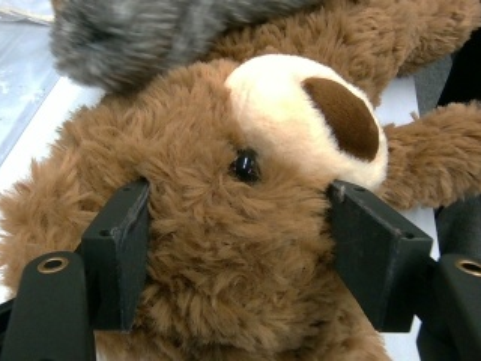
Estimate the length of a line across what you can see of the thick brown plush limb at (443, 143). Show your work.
True size ≈ 4.5 cm
Endpoints: (433, 112), (461, 197)
Size in the image = √((461 − 433)² + (197 − 112)²) = 89 px
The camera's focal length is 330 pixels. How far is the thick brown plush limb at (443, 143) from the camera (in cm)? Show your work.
Distance from the camera = focal length × true size ÷ size in the image = 330 × 4.5 ÷ 89 = 16.7 cm
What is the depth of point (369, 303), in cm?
7.6
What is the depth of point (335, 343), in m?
0.094
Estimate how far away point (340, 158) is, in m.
0.089
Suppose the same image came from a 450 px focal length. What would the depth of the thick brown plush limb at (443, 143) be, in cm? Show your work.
Distance from the camera = focal length × true size ÷ size in the image = 450 × 4.5 ÷ 89 = 22.8 cm
